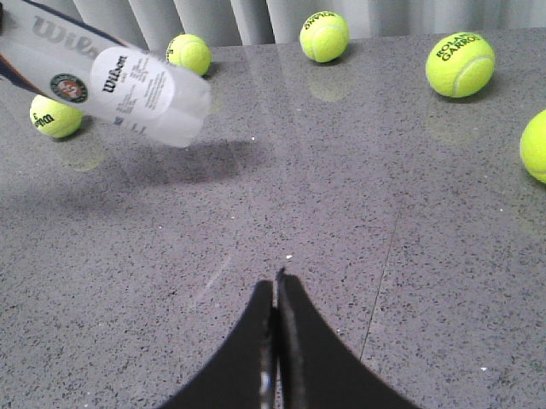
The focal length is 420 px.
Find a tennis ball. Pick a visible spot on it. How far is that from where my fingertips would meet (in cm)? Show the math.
Where the fingertips would meet: at (281, 309), depth ≈ 11.7 cm
Tennis ball: at (461, 60), depth ≈ 43.6 cm
Forward = object depth − fingertip depth = 43.6 − 11.7 = 31.9 cm
Right of the fingertips ≈ 19.4 cm
Down from the fingertips ≈ -17.1 cm
Distance = √(forward² + right² + down²) = √(31.9² + 19.4² + (-17.1)²) = 41.1 cm
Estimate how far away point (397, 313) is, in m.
0.30
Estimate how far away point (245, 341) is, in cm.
8.1
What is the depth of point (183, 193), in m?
0.46
